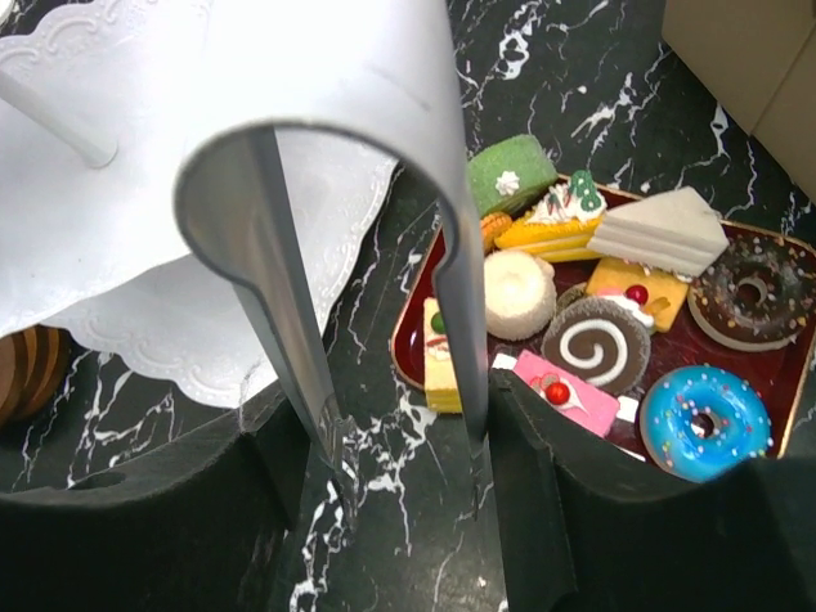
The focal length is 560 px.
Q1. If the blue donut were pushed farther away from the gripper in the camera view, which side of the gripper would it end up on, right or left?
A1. Right

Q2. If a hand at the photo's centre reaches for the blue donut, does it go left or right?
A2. Right

